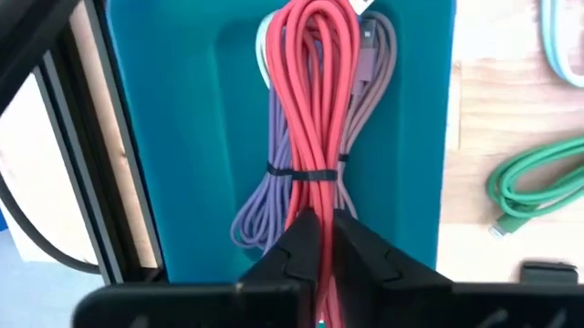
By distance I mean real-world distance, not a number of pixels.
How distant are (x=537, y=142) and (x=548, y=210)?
0.115 feet

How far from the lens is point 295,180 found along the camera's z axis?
0.10 meters

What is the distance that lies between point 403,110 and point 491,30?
0.206 ft

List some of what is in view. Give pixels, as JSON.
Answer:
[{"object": "black tie", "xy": [306, 173]}, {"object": "green cable", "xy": [537, 177]}, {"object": "red cable", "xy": [315, 109]}, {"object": "purple cable", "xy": [260, 205]}]

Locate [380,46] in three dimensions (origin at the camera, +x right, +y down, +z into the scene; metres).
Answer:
(0.037, -0.052, 0.127)

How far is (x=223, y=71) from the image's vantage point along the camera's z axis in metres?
0.16

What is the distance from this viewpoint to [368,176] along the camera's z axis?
15.8 cm

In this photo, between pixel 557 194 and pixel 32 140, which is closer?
pixel 557 194

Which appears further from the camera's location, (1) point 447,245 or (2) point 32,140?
(2) point 32,140

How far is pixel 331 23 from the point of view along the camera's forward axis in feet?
0.32

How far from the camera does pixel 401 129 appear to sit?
0.470 feet

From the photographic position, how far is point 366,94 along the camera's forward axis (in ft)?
0.44

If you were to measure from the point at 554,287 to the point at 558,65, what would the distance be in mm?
147

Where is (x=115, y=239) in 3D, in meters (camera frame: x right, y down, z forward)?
(-0.143, 0.058, 0.234)

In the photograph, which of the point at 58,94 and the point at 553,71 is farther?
the point at 58,94

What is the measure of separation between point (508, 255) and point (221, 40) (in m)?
0.20

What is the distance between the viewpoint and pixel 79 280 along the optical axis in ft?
0.94

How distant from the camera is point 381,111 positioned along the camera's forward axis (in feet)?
0.47
